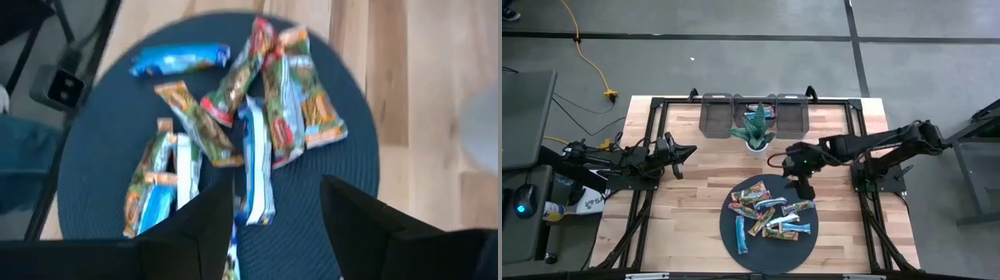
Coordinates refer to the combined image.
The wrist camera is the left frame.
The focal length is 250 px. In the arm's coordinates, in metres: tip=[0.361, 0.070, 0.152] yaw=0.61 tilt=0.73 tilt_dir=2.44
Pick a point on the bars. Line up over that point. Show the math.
Bars: at (249, 133)
Going straight down, the gripper lands at: (296, 210)
Gap right in the picture: about -0.041 m
Gap up in the picture: about 0.075 m
Picture right, in the arm's axes = (cos(yaw), sin(yaw)) = (cos(0.61), sin(0.61)) = (0.820, 0.573)
Picture up, in the arm's axes = (-sin(yaw), cos(yaw)) = (-0.573, 0.820)
Move = gap right * picture right + gap up * picture up = -0.041 * (0.820, 0.573) + 0.075 * (-0.573, 0.820) = (-0.077, 0.038) m
Goal = tip + move = (0.361, 0.070) + (-0.077, 0.038) = (0.284, 0.108) m
Length of the move = sqrt((-0.077)^2 + 0.038^2) = 0.086 m
Lined up to begin with (within 0.02 m)? 0.086 >= 0.02, so no
